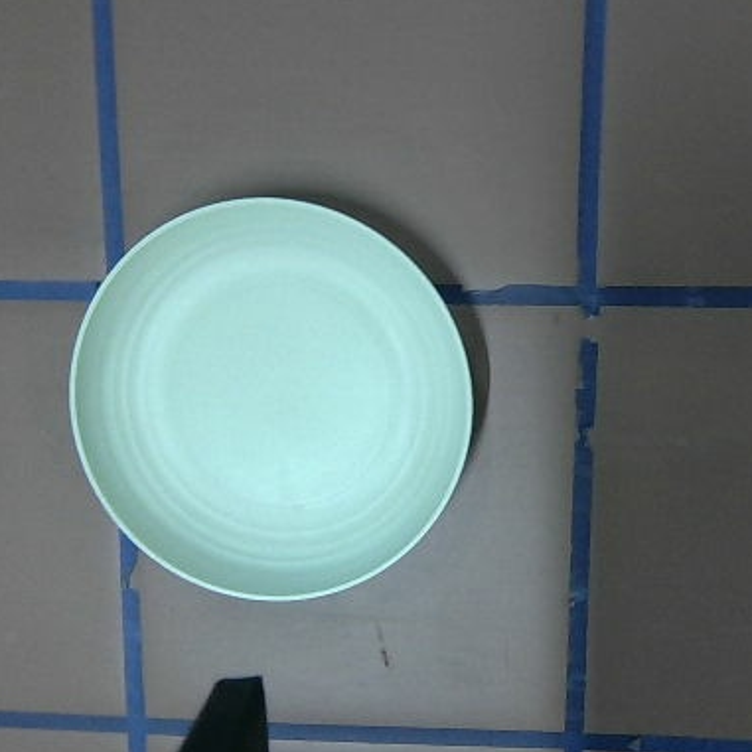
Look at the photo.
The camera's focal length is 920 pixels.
(1) Report the horizontal and vertical correction that brings the gripper in line with the plate at (273,387). Measure in centimetres.
Solution: left 11.5 centimetres; up 1.4 centimetres
(2) After going 20 centimetres forward, am I still short of the plate at (273,387)?
Solution: yes
